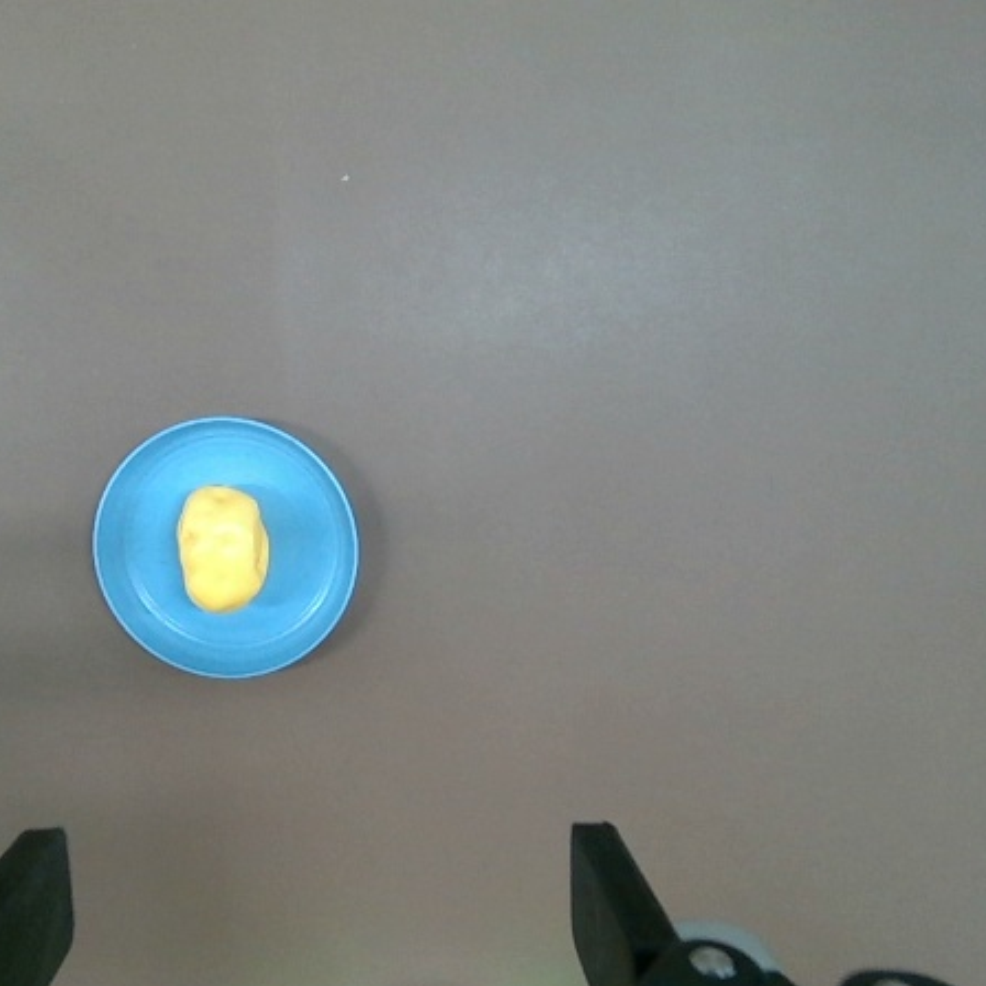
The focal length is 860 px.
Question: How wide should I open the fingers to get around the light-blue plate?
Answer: The real width of the light-blue plate is roughly 19.6 centimetres.

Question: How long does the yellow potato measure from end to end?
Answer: The physical length of the yellow potato comes to roughly 9.0 centimetres.

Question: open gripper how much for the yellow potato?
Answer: The true width of the yellow potato is 6.2 centimetres.

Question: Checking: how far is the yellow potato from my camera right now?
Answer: As far as I can tell, the yellow potato is 59.9 centimetres from the camera.

